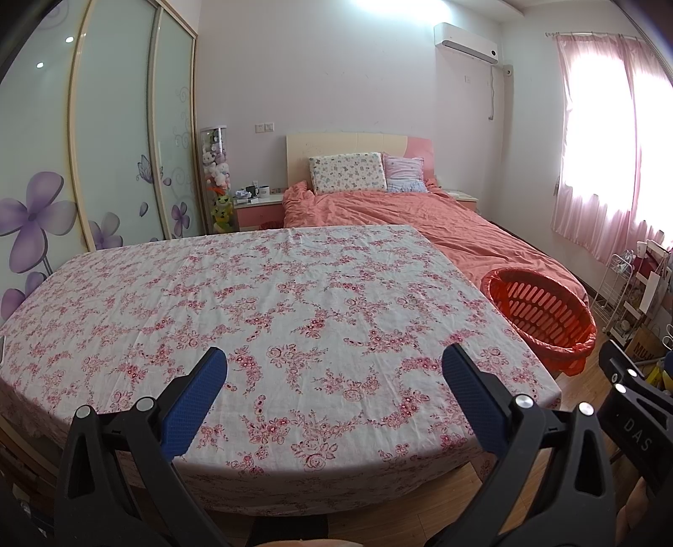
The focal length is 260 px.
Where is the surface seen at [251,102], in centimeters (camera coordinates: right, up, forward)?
(-78.7, 161.6, 194.9)

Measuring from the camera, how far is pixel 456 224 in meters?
1.556

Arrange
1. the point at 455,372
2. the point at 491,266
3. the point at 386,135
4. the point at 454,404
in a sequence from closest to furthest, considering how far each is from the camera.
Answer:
the point at 455,372, the point at 454,404, the point at 491,266, the point at 386,135

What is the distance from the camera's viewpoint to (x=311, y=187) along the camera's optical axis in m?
2.266

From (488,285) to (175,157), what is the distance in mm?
2192

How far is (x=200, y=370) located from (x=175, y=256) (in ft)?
1.856

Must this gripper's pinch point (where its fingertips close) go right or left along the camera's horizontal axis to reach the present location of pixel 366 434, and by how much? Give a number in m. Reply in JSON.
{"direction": "right", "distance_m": 0.029}

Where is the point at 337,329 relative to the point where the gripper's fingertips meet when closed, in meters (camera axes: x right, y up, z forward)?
(0.004, -0.037, 0.208)

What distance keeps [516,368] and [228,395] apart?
34.6cm

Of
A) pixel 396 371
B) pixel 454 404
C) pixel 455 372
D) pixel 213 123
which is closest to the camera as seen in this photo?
pixel 455 372

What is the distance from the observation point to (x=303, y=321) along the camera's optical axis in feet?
1.153

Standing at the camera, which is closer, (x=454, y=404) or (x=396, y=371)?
(x=454, y=404)

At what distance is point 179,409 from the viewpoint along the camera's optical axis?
67 mm

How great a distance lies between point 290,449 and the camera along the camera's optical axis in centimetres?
19.1

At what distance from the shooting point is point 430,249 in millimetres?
567

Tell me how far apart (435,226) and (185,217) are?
1946 millimetres

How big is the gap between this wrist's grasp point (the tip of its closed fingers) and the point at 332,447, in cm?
13.5

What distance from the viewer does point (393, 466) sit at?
0.596 feet

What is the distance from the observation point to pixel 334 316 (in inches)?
14.23

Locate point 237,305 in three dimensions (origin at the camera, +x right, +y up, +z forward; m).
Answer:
(-0.150, -0.047, 0.378)

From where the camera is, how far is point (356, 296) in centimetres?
40.4

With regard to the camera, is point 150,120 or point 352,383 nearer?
point 352,383

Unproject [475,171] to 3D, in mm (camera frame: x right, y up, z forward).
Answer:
(1729, 1273, 2676)

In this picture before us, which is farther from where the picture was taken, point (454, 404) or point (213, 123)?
point (213, 123)

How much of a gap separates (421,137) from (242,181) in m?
1.911

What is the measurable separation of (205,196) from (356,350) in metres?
2.512

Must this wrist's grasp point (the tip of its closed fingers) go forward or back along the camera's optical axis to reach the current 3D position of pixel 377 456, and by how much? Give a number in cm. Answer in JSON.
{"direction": "forward", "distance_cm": 5.5}
